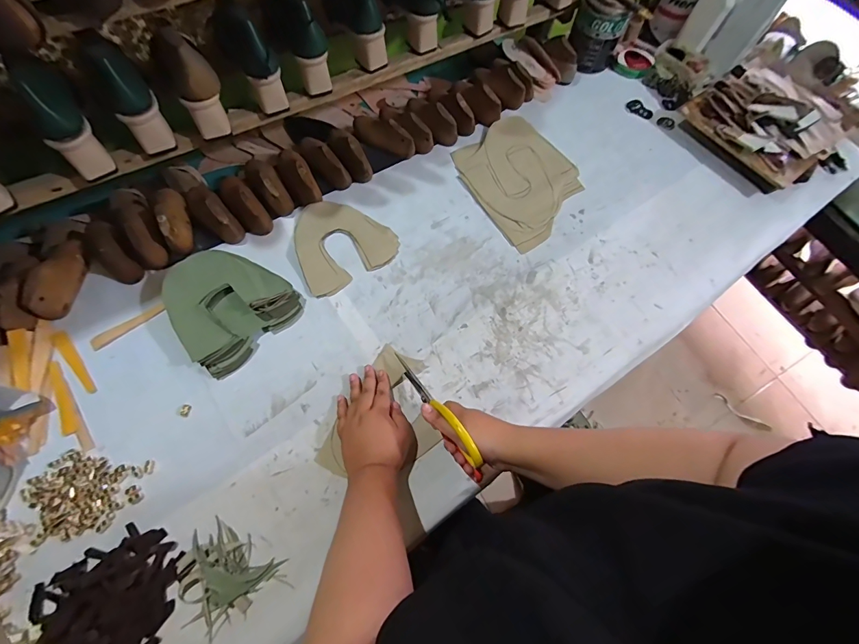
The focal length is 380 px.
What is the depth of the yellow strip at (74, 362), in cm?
56.7
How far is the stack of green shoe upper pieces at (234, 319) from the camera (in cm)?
59.6
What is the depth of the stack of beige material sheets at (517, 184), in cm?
75.5
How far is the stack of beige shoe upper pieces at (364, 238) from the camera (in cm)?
67.3
